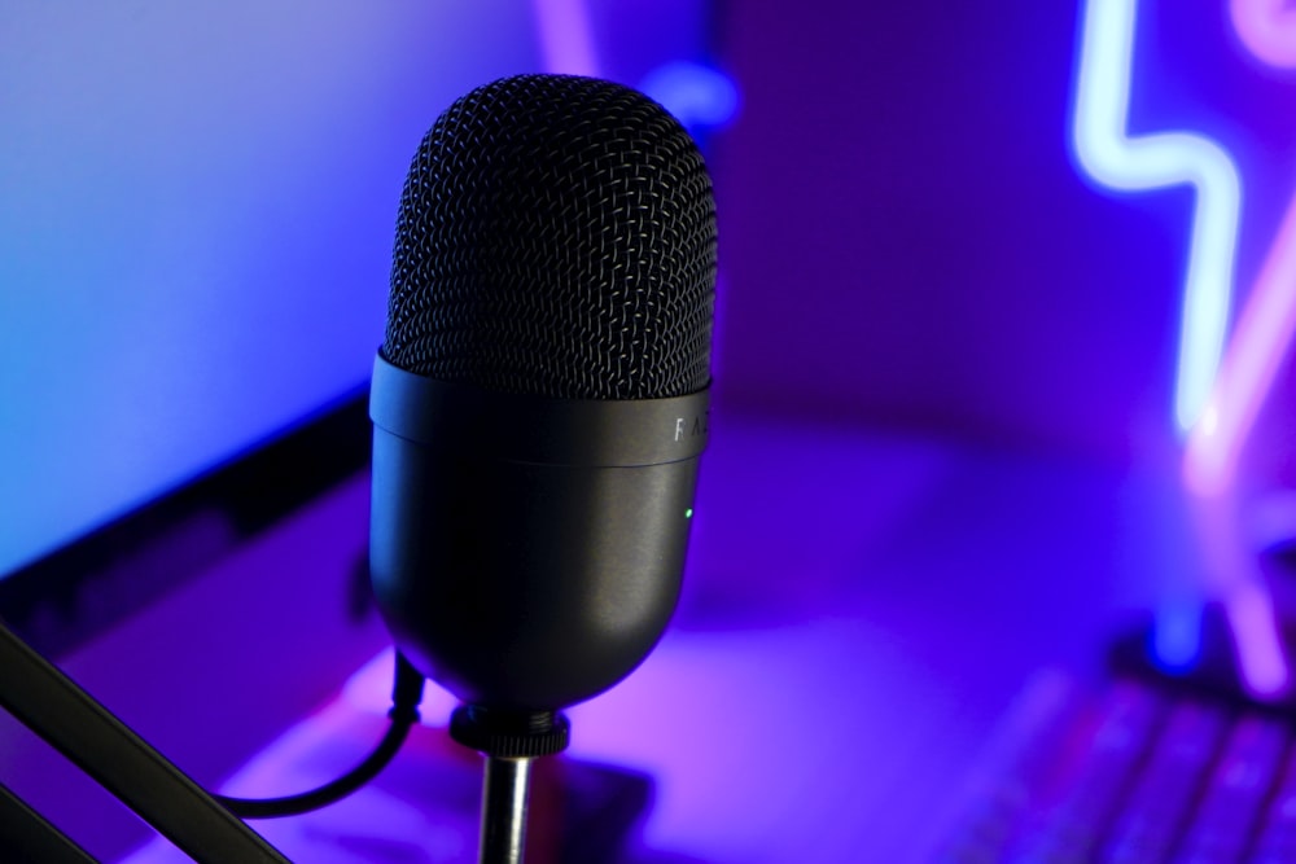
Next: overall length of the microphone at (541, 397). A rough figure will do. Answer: Roughly 4 in.
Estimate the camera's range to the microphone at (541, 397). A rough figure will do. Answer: Roughly 13 in.
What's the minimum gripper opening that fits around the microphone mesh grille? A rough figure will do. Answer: Roughly 2 in.
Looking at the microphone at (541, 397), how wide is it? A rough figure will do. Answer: Roughly 2 in.
